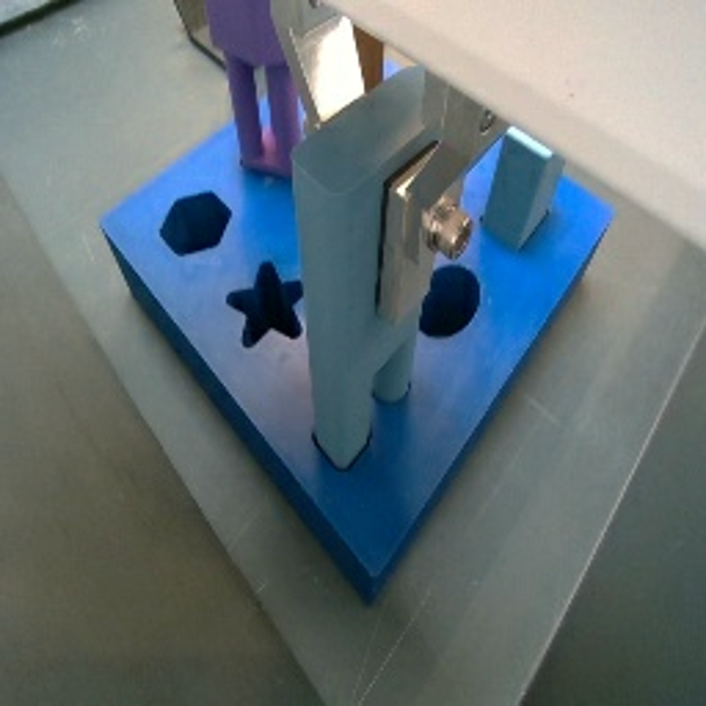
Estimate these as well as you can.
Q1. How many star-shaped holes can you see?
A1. I can see one star-shaped hole.

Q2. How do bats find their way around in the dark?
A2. Many bats use echolocation, making high-pitched calls and listening for the echoes.

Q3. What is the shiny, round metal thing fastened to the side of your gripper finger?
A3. A bolt or screw

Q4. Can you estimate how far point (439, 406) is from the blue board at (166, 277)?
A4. Roughly 16.0 centimetres

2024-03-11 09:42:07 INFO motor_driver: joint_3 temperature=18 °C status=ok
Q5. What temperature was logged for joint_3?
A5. 18 °C

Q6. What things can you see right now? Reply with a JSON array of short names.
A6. ["blue board with shaped holes", "light blue-grey peg piece", "purple piece", "small light blue block", "metal gripper", "grey surface"]

